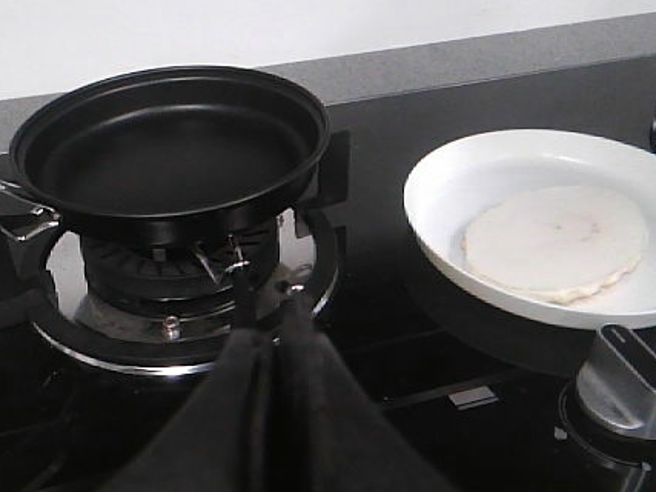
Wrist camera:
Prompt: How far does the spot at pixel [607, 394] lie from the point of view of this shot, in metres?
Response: Around 0.342 metres

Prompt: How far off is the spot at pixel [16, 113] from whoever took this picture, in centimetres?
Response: Around 59.7 centimetres

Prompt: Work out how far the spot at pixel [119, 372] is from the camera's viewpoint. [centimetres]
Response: Around 36.6 centimetres

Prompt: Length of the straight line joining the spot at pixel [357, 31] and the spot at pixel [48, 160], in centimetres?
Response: Around 37.4 centimetres

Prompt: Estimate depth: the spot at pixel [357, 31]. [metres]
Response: Around 0.690 metres

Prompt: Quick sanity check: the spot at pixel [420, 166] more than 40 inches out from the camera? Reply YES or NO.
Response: NO

